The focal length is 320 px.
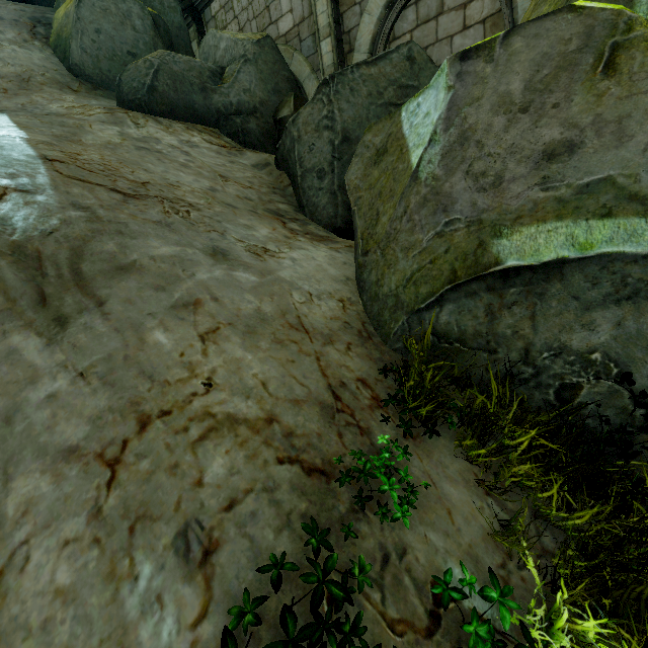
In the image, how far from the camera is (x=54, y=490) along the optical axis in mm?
1669

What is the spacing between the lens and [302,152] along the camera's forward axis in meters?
5.18

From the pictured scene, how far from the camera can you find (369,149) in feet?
12.5

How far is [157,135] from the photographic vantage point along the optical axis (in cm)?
580

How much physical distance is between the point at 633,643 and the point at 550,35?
3.60 meters

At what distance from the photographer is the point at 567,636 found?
144cm

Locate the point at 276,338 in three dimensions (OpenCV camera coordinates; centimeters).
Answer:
(-38, 12, 258)

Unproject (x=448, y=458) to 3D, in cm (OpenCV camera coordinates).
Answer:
(84, 91, 220)

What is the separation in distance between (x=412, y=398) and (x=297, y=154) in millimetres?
4497

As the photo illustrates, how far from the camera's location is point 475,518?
1929 mm

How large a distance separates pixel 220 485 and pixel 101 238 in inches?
92.6

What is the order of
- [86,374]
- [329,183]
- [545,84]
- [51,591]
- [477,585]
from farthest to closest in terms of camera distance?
[329,183] > [545,84] > [86,374] > [477,585] > [51,591]

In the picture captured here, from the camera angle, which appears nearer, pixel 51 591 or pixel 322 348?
pixel 51 591

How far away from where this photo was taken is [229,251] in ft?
10.8

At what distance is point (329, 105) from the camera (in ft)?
15.8

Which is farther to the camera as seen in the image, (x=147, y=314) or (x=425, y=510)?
(x=147, y=314)

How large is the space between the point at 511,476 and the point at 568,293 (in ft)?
4.35

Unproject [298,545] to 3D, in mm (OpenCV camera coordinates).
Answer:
(-130, 1116, 1635)

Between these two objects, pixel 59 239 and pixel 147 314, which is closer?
pixel 147 314

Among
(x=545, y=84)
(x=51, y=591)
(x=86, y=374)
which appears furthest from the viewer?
(x=545, y=84)

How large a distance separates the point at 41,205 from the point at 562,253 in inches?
163

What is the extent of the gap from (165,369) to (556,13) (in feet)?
12.2

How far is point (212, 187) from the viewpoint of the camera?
4.80m
